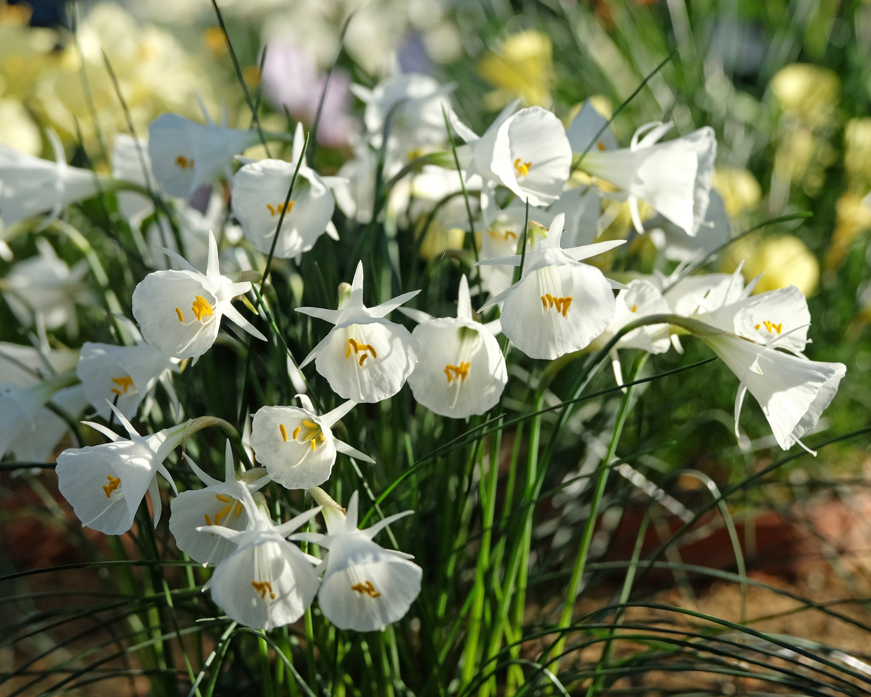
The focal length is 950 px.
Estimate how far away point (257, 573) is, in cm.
26.0
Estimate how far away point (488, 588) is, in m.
0.342
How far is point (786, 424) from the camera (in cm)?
28.6
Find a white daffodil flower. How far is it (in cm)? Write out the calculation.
Position in the image: (557, 297)
Endpoints: (523, 351), (588, 245)
Size in pixels = √((588 − 523)² + (351 − 245)²) = 124 px
True size ≈ 3.6 cm
Depth = focal length × true size / size in pixels = 950 × 3.6 / 124 = 27.6 cm
